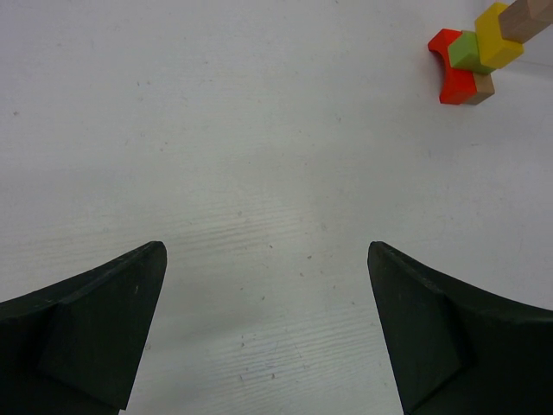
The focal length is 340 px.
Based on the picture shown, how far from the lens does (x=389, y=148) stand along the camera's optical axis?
32.7 centimetres

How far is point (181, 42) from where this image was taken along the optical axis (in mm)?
287

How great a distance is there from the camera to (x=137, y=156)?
253mm

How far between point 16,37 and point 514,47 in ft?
1.368

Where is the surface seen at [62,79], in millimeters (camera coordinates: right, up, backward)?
(-164, 98, -250)

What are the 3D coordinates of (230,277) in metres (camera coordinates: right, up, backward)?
(-0.039, -0.050, -0.252)

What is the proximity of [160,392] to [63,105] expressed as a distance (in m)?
0.216

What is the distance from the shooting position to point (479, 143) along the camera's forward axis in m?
0.367

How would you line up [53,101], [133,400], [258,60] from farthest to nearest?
[258,60], [53,101], [133,400]

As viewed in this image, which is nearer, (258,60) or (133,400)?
(133,400)

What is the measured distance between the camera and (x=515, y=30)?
297 mm

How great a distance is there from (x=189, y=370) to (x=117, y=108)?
0.200 meters

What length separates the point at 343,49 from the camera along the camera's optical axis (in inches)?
13.38

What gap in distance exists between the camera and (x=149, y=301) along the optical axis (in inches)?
5.19

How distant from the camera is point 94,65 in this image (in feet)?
0.851

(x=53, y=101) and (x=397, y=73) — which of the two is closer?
(x=53, y=101)

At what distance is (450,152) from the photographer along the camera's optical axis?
35.0 cm

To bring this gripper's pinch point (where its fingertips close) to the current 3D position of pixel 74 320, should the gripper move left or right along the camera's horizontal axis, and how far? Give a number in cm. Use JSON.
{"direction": "left", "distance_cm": 4.5}

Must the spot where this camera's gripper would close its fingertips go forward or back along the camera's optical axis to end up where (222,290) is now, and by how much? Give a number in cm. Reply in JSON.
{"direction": "forward", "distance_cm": 10.0}

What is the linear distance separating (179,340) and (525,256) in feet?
1.144

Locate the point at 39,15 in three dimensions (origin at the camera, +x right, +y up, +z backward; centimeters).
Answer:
(-18.6, 15.0, -25.6)

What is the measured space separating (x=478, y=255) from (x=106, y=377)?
13.23 inches

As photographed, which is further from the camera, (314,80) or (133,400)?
(314,80)

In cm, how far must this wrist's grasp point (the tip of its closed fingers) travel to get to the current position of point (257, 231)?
12.0

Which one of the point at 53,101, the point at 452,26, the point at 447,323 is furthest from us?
the point at 452,26

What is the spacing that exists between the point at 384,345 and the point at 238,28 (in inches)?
12.06

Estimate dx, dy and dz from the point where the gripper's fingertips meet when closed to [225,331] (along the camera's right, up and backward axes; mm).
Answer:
(-32, -63, -94)
